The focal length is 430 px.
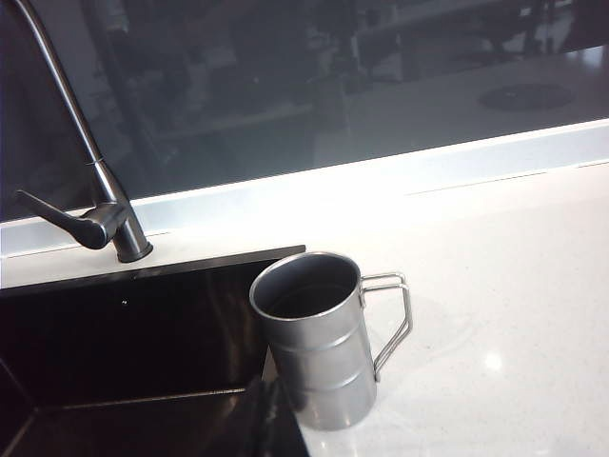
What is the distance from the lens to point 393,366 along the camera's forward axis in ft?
1.138

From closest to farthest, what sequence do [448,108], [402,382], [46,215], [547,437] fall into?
[547,437] → [402,382] → [46,215] → [448,108]

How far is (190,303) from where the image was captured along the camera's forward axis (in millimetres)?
547

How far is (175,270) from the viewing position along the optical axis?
0.536m

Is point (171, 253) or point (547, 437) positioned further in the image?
point (171, 253)

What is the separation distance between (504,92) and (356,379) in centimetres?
44.3

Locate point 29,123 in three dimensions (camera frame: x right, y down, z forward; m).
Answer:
(-0.390, -0.145, 0.605)

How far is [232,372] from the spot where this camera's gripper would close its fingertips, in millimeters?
536

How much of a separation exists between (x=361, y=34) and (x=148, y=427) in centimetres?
57.0

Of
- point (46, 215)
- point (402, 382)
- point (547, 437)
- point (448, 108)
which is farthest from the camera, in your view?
point (448, 108)

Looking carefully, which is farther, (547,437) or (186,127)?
(186,127)

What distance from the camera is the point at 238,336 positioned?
569 mm

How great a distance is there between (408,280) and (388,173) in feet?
0.666

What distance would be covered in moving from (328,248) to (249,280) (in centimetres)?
10.5

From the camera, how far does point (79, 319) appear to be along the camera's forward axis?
56.5 cm

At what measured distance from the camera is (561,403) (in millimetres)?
290

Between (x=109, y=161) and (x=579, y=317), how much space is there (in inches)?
23.68

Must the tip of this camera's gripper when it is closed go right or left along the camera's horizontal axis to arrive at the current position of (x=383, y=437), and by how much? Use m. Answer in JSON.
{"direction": "right", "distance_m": 0.059}

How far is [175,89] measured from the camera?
0.577m

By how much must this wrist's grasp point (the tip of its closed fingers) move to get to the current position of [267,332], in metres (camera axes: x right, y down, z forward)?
(-0.018, 0.031, 0.182)

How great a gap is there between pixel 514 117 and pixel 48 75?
0.578m

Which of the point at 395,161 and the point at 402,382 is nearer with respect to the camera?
the point at 402,382

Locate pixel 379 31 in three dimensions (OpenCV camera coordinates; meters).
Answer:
(0.085, -0.239, 0.532)

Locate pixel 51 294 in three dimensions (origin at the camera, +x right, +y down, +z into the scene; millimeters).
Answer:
(-326, 85, 550)

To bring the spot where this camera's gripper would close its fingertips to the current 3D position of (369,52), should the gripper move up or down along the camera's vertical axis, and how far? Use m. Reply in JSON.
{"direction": "up", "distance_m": 0.256}

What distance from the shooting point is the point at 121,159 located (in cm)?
62.6

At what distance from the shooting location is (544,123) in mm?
576
